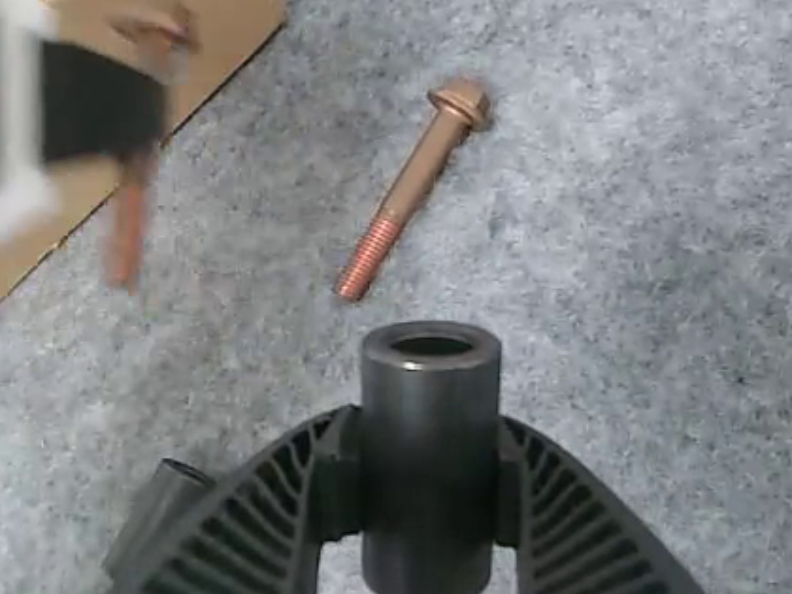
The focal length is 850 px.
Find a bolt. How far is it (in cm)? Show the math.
Position in the image: (462, 102)
Edges: (353, 253), (476, 83)
Apparent size = √((476 − 353)² + (253 − 83)²) = 210 px
Actual size ≈ 6.3 cm
Distance = focal length × actual size / apparent size = 850 × 6.3 / 210 = 25.5 cm
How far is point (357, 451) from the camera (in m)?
0.124
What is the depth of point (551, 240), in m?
0.246
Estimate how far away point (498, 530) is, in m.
0.124
